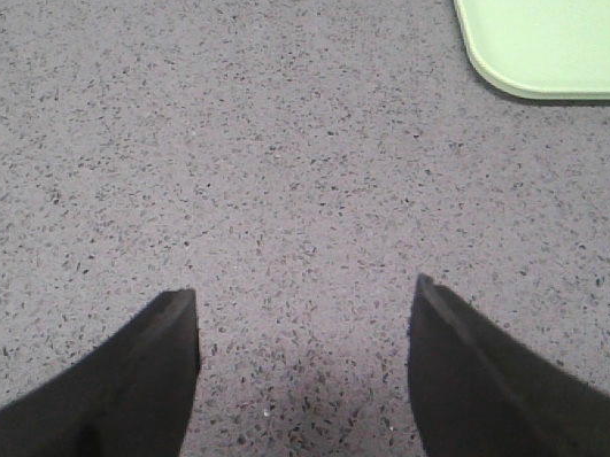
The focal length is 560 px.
Comparing how far point (571, 95) and point (296, 350) are from the camera, the nearer is point (296, 350).
Point (333, 312) sits 24 cm from the camera.
Compared with point (487, 394), point (49, 170) is farther from the lens by 18 cm.
Looking at point (592, 378) and point (441, 412), the camera sits closer to point (441, 412).
The distance from point (441, 412) to point (592, 378) is 17 cm.
The Euclidean distance from point (333, 312) to point (487, 394) measures 16 cm.
